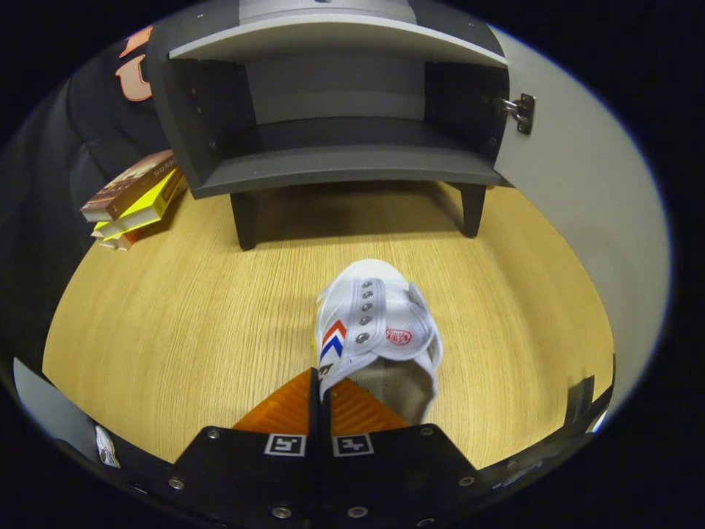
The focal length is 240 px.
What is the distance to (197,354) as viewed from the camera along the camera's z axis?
205 mm

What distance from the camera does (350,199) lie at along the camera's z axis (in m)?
0.39

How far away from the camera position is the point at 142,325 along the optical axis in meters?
0.22

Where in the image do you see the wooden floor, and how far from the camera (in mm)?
(190, 316), 236 mm

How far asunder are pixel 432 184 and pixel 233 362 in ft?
1.55

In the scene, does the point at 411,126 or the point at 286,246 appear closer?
the point at 286,246

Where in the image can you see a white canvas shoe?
(374,324)

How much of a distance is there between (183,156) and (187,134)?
0.03 m

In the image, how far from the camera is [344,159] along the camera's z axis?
9.29 inches

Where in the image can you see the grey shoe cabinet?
[337,165]

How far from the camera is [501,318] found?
246 millimetres

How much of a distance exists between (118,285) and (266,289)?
283 mm

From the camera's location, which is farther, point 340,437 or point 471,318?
point 471,318

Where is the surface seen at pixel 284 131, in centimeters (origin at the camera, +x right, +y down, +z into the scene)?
(-10.3, -25.6, 33.0)

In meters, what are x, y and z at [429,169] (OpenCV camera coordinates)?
(0.083, -0.114, 0.227)

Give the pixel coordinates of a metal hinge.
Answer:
(521, 112)

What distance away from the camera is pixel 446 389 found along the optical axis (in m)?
0.19

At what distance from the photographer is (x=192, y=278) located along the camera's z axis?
0.27 meters

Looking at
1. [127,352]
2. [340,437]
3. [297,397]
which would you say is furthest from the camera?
[127,352]

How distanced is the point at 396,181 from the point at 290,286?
12.27 inches

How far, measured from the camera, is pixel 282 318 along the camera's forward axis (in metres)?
0.24
